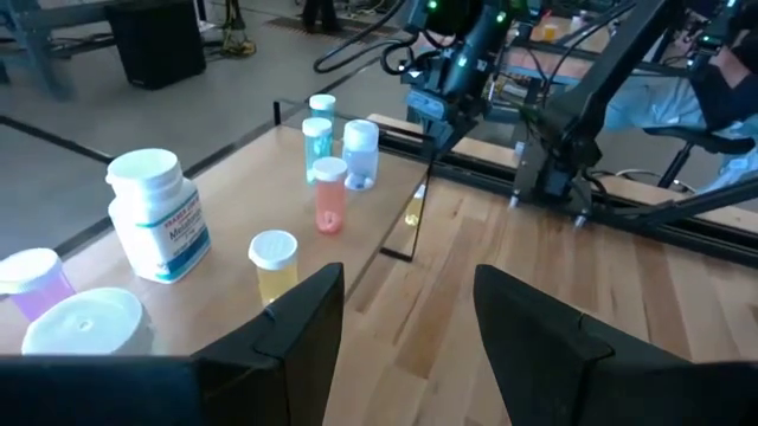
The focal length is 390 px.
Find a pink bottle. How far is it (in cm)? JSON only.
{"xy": [329, 167], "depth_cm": 29.5}
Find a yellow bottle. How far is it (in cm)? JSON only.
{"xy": [272, 253], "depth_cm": 21.8}
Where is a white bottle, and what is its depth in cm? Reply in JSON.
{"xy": [154, 208], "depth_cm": 23.4}
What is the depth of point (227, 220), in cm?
32.7
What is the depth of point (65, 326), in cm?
14.4
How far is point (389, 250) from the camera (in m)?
0.533
